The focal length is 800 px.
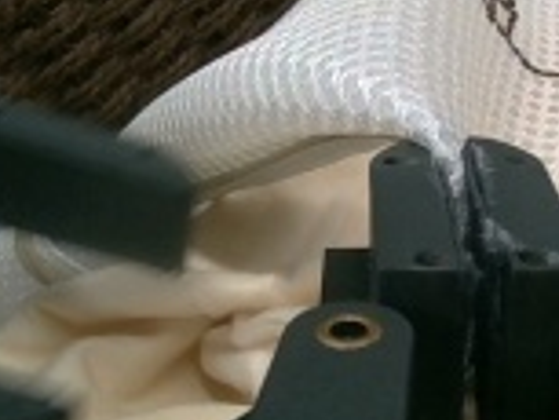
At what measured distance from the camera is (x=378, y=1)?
0.549 feet

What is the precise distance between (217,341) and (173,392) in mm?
20

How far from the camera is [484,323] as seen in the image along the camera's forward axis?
0.275 ft

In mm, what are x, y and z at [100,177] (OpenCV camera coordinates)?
(-31, -6, 148)

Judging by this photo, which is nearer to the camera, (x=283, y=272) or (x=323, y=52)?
(x=323, y=52)

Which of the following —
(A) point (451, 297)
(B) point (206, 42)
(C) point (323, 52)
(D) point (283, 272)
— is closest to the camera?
(A) point (451, 297)

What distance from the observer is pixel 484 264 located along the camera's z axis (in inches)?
3.41

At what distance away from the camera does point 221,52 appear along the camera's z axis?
303mm

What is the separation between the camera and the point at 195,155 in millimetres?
161

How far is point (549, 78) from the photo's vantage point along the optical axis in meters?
0.20

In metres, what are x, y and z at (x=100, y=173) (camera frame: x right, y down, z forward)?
(-0.031, -0.007, 0.148)

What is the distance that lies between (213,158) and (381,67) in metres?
0.04

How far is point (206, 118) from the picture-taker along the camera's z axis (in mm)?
156

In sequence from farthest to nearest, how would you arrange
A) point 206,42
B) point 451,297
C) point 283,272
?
point 206,42, point 283,272, point 451,297

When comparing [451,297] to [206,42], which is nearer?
[451,297]

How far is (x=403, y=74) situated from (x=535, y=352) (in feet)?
0.24

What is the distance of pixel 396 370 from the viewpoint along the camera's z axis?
0.218ft

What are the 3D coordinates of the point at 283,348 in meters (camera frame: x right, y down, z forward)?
(0.001, 0.012, 0.071)

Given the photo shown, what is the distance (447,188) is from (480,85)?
3.44 inches

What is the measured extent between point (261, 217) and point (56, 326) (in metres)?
0.07

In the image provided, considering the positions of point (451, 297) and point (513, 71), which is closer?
point (451, 297)

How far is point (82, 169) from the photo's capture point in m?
0.15

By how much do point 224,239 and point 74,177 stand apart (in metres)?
0.04
